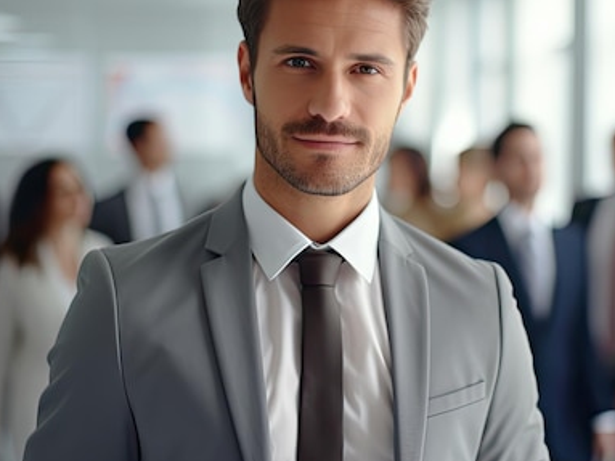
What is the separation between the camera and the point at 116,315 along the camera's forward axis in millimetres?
1283

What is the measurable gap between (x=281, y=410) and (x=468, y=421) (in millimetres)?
194

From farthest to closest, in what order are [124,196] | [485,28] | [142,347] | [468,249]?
[485,28] > [124,196] > [468,249] > [142,347]

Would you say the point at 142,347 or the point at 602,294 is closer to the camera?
the point at 142,347

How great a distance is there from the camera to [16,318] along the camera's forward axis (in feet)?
14.4

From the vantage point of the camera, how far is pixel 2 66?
6910mm

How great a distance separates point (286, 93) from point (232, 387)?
297mm

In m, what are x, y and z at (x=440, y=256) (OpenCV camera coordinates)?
(0.15, 0.03, 1.46)

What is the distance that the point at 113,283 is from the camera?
1.30 m

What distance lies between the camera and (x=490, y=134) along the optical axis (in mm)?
7545

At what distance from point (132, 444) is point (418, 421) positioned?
0.93ft

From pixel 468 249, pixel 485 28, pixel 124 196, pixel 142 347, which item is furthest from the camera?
pixel 485 28

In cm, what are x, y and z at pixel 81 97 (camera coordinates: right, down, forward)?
(-119, -70, 697)

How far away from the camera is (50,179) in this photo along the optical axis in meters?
4.61

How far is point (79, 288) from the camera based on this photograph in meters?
1.34

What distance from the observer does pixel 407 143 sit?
263 inches

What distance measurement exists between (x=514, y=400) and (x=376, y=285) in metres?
0.20

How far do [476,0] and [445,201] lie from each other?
1.39 m

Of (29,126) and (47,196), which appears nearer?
(47,196)

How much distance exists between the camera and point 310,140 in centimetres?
130

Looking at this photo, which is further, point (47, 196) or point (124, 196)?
point (124, 196)

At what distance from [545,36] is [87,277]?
6801 mm

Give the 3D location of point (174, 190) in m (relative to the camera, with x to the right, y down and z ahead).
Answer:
(-0.65, -0.20, 6.39)
